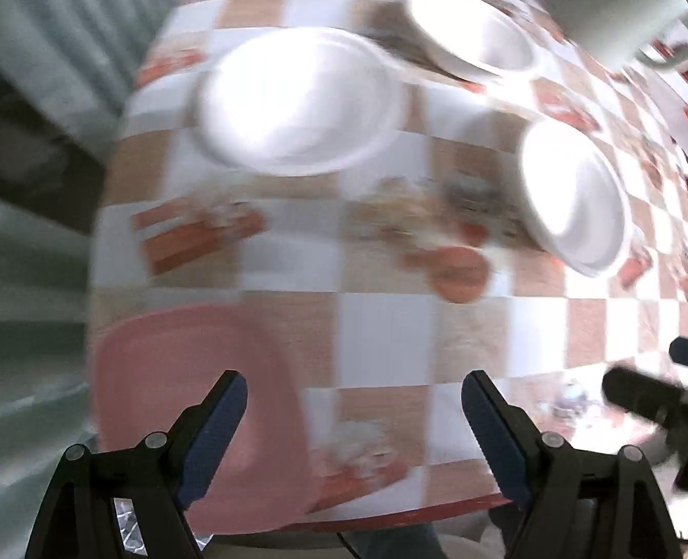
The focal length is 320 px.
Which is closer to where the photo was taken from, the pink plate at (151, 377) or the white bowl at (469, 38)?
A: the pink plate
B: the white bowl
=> A
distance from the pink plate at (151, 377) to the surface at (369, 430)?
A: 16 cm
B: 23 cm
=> A
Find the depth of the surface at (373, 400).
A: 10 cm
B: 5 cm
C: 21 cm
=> C
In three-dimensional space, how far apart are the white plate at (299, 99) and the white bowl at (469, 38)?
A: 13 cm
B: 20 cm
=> B
